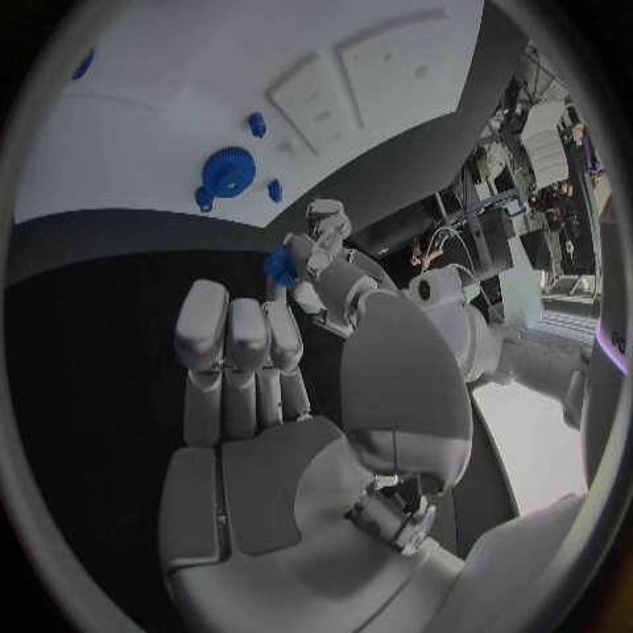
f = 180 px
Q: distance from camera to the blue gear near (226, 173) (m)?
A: 0.154 m
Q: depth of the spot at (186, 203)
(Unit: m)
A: 0.181 m
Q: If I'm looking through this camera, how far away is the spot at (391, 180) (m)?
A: 0.346 m
